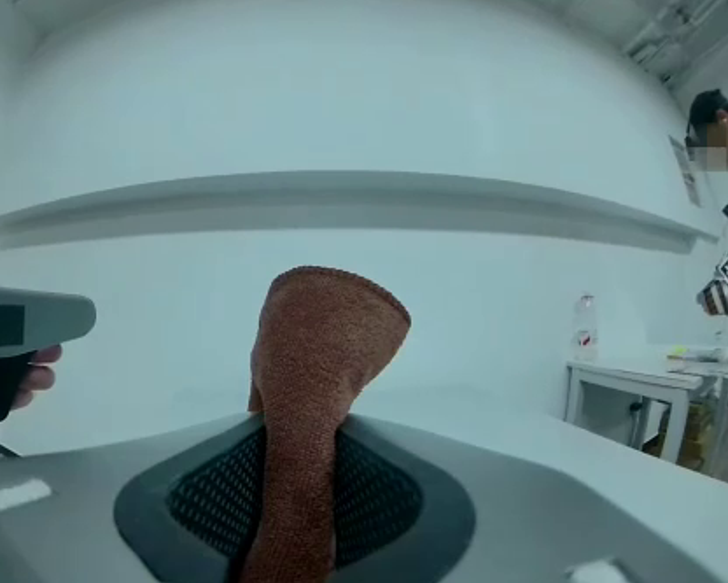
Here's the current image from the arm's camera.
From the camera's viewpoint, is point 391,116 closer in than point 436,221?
yes
